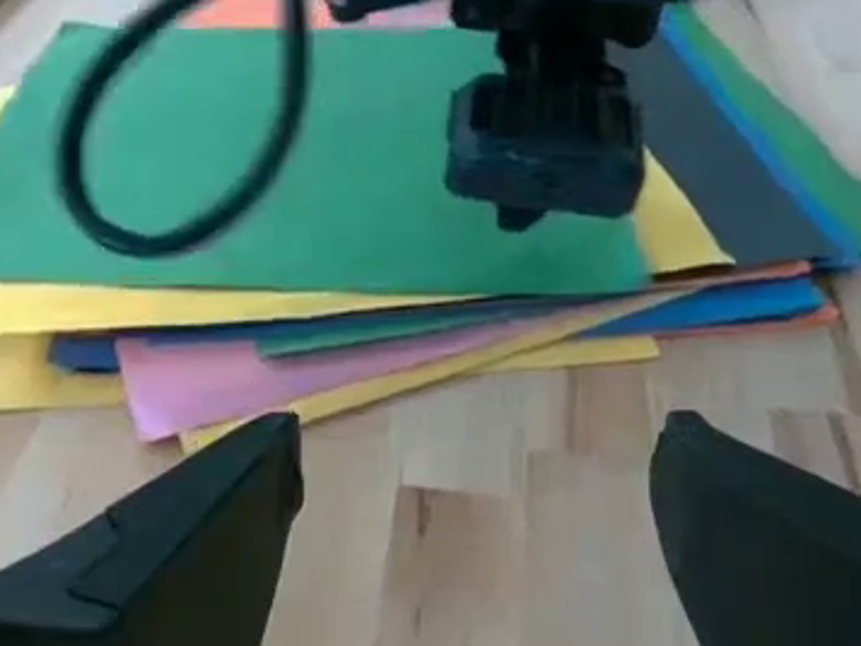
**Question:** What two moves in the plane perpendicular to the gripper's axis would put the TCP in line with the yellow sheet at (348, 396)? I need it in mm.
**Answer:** left 27; down 72

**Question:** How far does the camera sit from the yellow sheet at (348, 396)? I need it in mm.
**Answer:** 289

